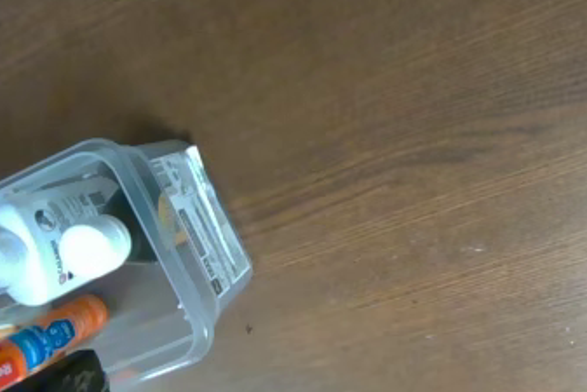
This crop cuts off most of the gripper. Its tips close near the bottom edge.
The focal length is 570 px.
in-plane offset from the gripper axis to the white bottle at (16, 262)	19.5 centimetres left, 9.7 centimetres down
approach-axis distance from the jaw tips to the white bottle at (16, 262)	18.1 centimetres
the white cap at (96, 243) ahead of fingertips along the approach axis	17.2 centimetres
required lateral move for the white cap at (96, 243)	Left
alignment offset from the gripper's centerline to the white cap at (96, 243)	14.3 centimetres left, 7.9 centimetres down
